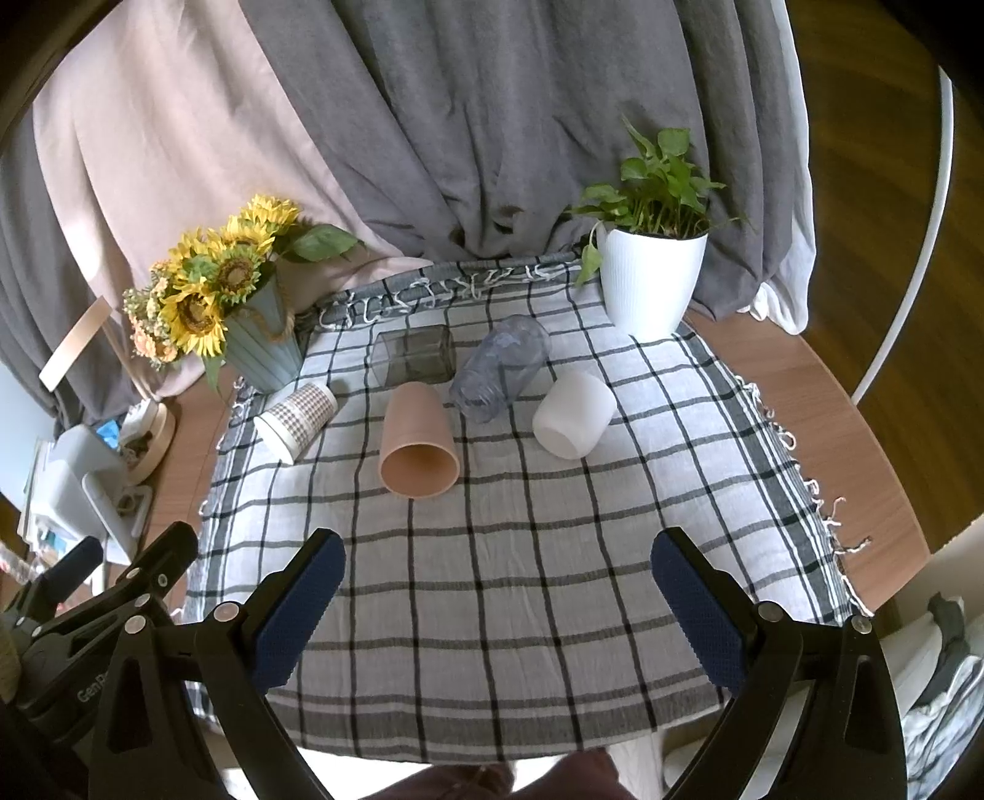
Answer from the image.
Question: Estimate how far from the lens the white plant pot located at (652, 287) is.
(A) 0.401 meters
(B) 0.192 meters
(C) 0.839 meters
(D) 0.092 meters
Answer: A

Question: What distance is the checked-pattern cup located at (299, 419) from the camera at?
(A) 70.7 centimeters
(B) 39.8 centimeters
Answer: B

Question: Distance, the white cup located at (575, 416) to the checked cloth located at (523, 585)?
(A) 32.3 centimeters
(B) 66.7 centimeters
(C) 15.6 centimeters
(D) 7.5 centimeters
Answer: C

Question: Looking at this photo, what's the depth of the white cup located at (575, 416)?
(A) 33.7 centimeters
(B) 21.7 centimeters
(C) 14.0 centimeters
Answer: A

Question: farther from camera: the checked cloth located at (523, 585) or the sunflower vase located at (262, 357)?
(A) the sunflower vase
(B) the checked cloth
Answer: A

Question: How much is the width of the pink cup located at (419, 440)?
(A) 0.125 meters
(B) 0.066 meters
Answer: B

